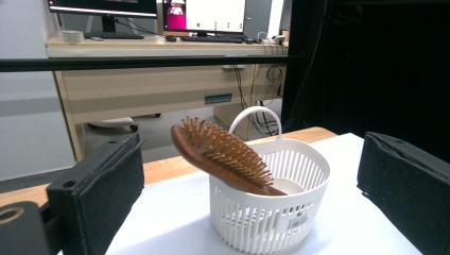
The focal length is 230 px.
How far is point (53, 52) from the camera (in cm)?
104.2
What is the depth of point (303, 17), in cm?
131.2
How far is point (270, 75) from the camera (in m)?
1.71
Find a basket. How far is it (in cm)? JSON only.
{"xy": [261, 223], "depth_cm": 25.5}
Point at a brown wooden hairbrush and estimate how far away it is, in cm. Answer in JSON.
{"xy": [212, 150], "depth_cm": 21.9}
